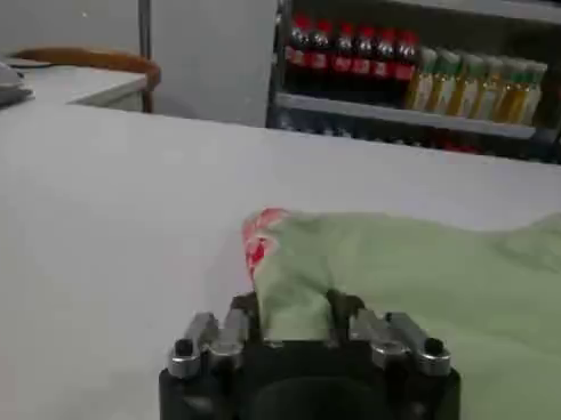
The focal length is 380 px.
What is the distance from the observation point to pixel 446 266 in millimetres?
251

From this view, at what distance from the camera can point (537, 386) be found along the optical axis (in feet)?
0.566

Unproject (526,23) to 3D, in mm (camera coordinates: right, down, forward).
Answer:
(873, -664, 1354)

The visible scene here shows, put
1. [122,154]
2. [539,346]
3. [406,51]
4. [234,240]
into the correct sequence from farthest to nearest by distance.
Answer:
[406,51] > [122,154] > [234,240] > [539,346]

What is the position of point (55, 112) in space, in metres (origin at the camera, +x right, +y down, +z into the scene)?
(-0.320, -0.139, 0.529)

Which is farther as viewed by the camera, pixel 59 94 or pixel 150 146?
pixel 59 94

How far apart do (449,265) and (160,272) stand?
0.620 feet

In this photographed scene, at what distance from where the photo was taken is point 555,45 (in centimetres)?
124.1

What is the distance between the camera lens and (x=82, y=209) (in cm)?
29.6

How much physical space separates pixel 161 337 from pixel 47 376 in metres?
0.051

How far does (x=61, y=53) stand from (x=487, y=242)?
1.681 metres

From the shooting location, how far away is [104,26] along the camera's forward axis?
5.718 feet

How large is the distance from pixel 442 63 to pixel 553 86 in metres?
0.383

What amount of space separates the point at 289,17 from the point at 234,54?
602mm

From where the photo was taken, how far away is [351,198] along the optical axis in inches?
13.58

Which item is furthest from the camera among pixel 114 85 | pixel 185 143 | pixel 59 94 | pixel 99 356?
pixel 114 85

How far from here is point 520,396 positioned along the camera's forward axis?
0.169 metres

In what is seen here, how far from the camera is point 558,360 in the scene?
0.185 m

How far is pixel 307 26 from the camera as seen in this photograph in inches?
47.66

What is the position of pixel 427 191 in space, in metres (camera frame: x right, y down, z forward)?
(0.145, -0.018, 0.374)

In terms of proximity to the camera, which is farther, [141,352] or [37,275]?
[37,275]

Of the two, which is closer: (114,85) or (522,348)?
(522,348)

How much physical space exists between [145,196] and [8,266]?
117 millimetres
